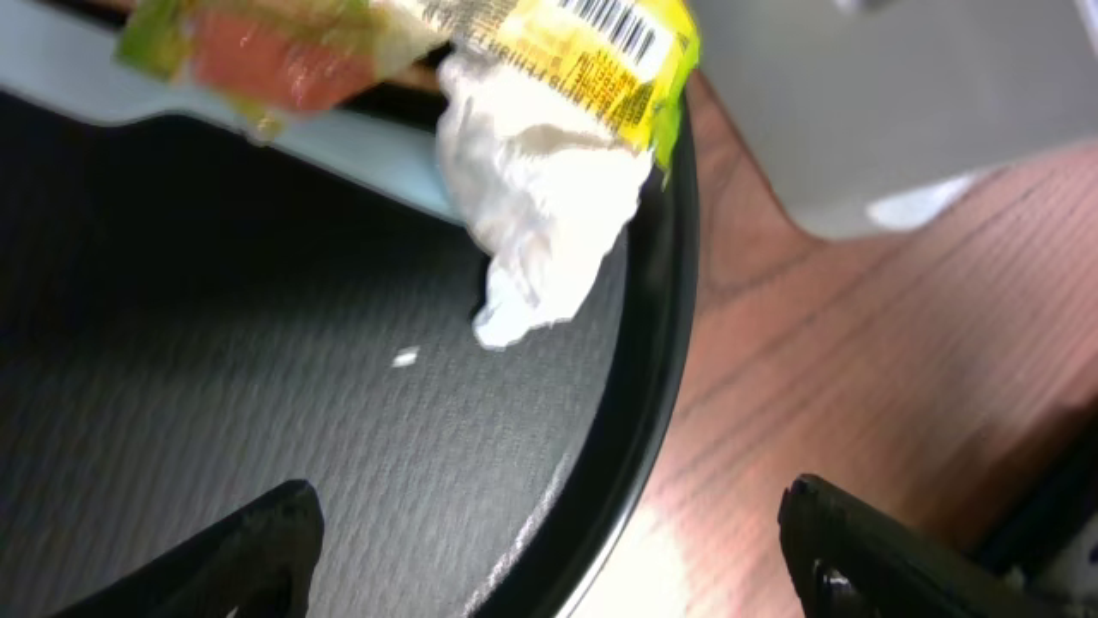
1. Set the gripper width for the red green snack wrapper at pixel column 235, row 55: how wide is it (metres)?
0.015
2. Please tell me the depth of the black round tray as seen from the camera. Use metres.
0.151
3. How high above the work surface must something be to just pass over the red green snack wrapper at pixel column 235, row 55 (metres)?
0.032
